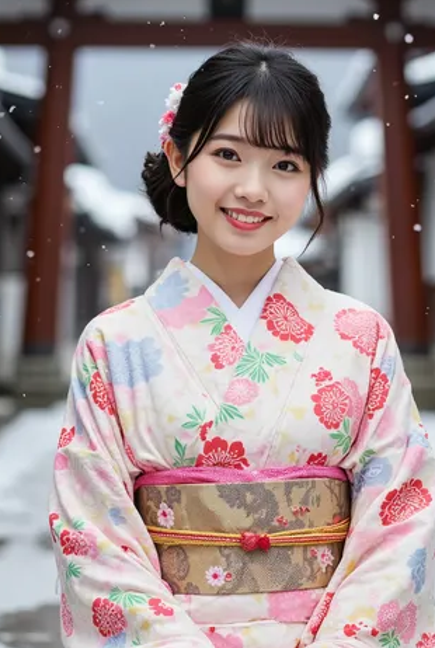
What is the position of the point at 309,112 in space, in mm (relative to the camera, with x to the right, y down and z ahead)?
(200, -460, 2632)

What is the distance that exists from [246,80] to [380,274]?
20.8 m

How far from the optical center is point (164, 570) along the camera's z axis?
2606 millimetres

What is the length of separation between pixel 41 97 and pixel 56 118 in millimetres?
373

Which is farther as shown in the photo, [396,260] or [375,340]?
[396,260]

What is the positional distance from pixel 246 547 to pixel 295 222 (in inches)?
29.1

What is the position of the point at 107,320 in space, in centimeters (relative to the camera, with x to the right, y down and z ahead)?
(-25, -1, 271)

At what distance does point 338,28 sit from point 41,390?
4990 millimetres

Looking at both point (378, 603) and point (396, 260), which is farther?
point (396, 260)

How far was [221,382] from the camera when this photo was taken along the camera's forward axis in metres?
2.61

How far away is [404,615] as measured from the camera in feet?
8.34

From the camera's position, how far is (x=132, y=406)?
2.60 meters

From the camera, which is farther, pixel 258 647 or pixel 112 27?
pixel 112 27

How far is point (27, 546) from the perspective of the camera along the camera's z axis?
6.24 m

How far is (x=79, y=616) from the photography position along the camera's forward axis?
100 inches

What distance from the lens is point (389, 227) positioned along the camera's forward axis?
42.4ft

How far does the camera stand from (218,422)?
2.56 meters

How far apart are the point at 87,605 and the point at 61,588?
128mm

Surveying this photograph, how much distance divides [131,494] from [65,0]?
11.3m

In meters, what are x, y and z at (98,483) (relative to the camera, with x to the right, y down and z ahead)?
(-0.25, 0.33, 2.55)

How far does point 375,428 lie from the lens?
264cm
